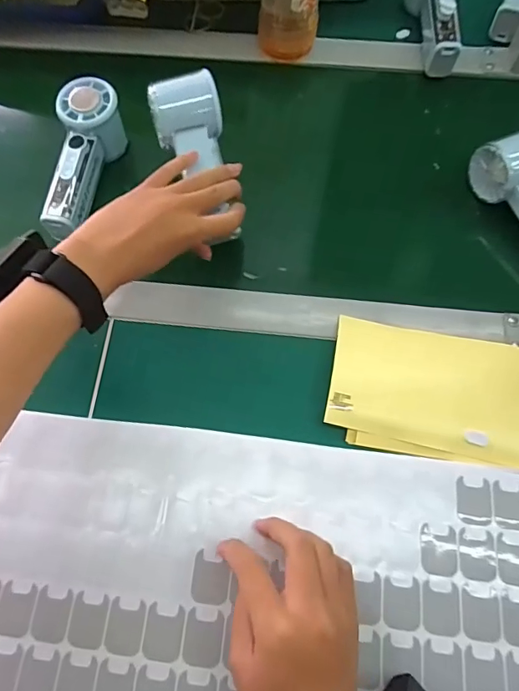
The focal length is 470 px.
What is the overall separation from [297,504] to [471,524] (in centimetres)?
12.7

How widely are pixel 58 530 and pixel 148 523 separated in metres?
0.07

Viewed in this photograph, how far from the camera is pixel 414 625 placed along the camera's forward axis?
328mm

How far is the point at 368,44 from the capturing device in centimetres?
56.7

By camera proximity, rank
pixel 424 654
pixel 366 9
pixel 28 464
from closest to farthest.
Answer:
1. pixel 424 654
2. pixel 28 464
3. pixel 366 9

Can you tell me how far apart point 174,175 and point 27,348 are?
201mm

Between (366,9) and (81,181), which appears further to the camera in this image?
(366,9)

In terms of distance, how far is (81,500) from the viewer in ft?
1.13

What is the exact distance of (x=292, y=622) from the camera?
0.870 ft

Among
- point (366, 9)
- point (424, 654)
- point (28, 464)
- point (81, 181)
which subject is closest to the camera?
point (424, 654)

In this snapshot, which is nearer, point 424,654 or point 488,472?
point 424,654

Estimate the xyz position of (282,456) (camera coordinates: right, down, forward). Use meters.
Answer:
(0.017, 0.086, 0.368)

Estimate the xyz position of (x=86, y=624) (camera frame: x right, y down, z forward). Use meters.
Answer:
(-0.119, 0.191, 0.314)

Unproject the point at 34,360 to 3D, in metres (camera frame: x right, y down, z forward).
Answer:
(-0.152, 0.010, 0.310)

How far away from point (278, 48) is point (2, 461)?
1.672ft

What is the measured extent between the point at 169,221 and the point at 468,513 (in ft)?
1.04

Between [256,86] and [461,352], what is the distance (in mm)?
445

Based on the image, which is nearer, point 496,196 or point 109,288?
point 109,288

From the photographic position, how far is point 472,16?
0.63 m

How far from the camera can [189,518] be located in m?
0.34

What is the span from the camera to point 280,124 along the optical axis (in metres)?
0.68

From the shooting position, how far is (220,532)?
1.104 feet

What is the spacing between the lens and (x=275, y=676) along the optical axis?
0.26 meters
